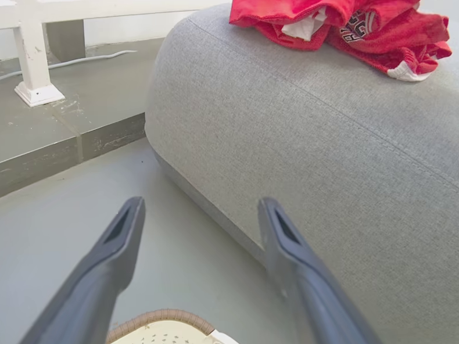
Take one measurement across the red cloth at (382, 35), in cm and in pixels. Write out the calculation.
Actual span ≈ 19.5 cm
Opposite edges: (265, 35), (448, 35)
Span in the image = 448 - 265 = 183 px
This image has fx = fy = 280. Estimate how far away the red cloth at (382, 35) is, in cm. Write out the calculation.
Distance = focal length · actual span / span in the image = 280 · 19.5 / 183 = 29.8 cm
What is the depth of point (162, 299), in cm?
44.1
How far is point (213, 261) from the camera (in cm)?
50.4
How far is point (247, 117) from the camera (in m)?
0.340
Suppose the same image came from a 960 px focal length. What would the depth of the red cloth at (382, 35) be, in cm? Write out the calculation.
Distance = focal length · actual span / span in the image = 960 · 19.5 / 183 = 102.3 cm
